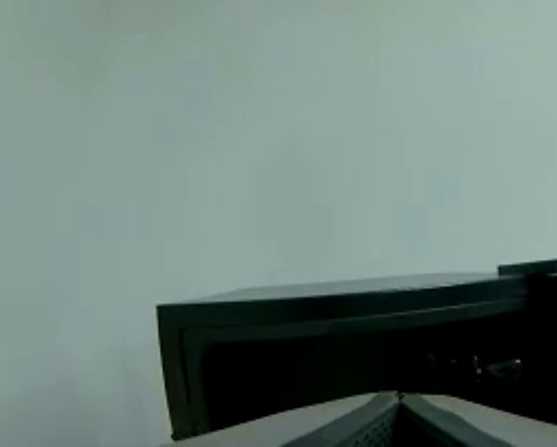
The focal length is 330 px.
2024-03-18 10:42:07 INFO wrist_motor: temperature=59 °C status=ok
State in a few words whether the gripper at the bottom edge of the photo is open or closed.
Closed, tips together
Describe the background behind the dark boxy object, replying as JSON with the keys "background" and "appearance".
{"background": "wall", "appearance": "plain, pale grey-green"}
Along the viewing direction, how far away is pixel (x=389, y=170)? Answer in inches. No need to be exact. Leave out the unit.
31
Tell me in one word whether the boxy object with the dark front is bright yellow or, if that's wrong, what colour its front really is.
Black
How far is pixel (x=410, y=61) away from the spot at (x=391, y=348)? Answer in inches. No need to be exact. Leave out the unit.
29
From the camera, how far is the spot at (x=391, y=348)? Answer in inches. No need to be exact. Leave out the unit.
21
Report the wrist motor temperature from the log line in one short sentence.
The wrist motor temperature is 59 °C.
